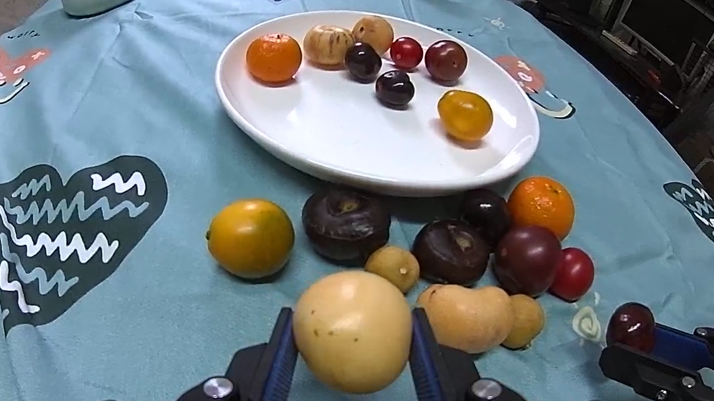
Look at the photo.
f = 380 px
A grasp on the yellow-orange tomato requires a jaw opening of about 4.3cm.
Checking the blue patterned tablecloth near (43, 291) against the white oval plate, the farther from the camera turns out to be the white oval plate.
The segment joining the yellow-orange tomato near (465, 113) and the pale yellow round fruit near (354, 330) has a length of 20.3cm.
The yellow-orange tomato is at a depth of 25.4cm.
